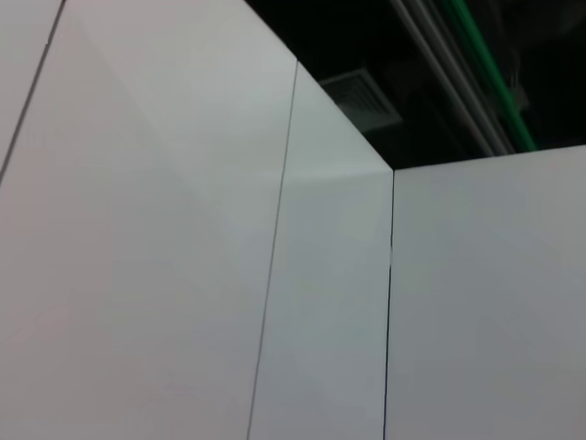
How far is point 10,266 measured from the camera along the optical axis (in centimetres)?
54.9

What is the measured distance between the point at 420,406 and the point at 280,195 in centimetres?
44.0

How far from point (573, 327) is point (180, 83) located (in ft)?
2.414

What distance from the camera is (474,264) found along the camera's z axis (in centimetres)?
113.3

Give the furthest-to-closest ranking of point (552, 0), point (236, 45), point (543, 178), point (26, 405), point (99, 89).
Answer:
point (552, 0), point (543, 178), point (236, 45), point (99, 89), point (26, 405)

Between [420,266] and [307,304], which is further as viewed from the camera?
[420,266]

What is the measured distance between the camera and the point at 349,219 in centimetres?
110.3

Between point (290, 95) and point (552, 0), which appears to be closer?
point (290, 95)

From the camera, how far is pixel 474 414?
39.26 inches

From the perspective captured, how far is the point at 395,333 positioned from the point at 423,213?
26.4cm

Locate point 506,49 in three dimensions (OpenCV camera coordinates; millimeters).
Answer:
(1100, -879, 3145)

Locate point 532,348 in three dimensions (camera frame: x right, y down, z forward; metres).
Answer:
(0.398, 0.215, 1.014)

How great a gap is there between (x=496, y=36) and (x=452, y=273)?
2.277 m

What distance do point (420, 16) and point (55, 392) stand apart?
245.7 cm

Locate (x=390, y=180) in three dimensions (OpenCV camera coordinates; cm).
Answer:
(20.8, -8.4, 129.1)

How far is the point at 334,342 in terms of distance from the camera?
965mm

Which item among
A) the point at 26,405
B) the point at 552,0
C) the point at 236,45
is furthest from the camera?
the point at 552,0

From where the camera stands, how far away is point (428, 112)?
338.0cm

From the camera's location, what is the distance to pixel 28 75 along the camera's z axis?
596 millimetres

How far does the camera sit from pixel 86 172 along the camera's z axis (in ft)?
2.079

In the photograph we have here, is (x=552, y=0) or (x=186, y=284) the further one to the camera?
(x=552, y=0)

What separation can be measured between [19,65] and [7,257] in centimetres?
18.7

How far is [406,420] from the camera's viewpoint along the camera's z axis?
1.032 metres
